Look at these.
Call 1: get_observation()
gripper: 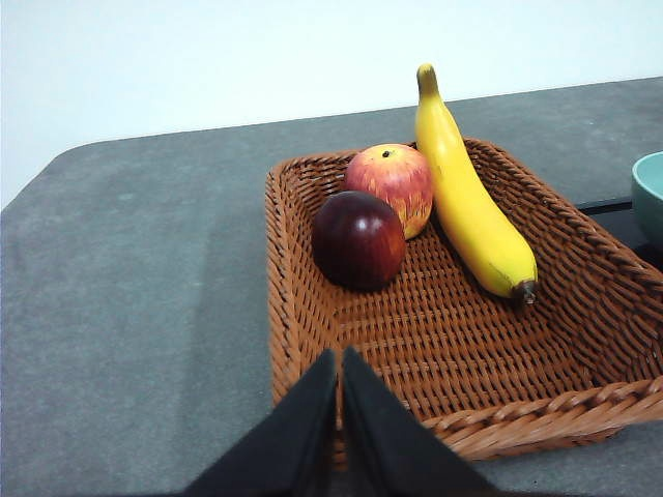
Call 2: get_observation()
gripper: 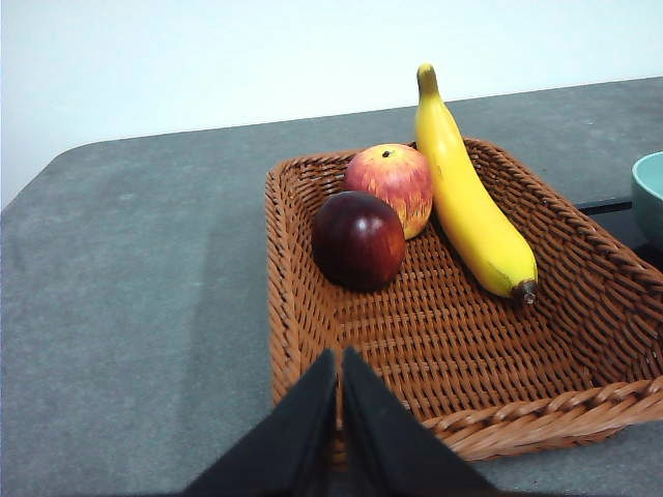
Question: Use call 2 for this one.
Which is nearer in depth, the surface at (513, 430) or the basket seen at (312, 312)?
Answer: the surface at (513, 430)

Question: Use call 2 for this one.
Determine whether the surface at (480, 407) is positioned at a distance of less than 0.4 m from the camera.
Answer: yes

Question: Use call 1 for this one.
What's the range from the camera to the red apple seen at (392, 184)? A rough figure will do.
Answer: 0.34 m

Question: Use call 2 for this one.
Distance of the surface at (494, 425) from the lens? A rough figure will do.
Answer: 0.18 m

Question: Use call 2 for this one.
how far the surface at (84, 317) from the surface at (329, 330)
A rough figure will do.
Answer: 0.18 m

